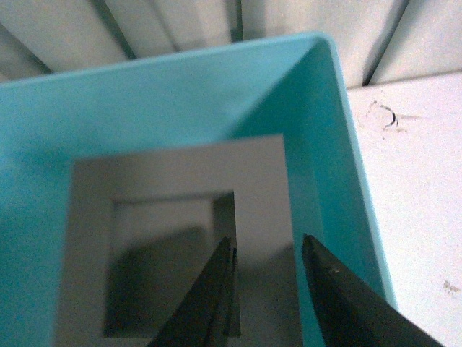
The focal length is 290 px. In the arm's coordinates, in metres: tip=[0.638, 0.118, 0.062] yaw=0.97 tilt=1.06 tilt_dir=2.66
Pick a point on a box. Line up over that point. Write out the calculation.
Box: pixel (144, 94)
Where the gripper would land: (254, 241)
Error right in the image ≈ -0.080 m
Error up in the image ≈ 0.122 m
Image right, in the arm's axes = (cos(yaw), sin(yaw)) = (cos(0.97), sin(0.97)) = (0.565, 0.825)
Image up, in the arm's axes = (-sin(yaw), cos(yaw)) = (-0.825, 0.565)
Move = error right · image right + error up · image up = -0.080 · (0.565, 0.825) + 0.122 · (-0.825, 0.565) = (-0.146, 0.003) m
New position = tip + move = (0.638, 0.118) + (-0.146, 0.003) = (0.492, 0.121) m
Distance to move = √((-0.146)² + 0.003²) = 0.146 m
Lined up to begin with (within 0.02 m)? 0.146 ≥ 0.02, so no
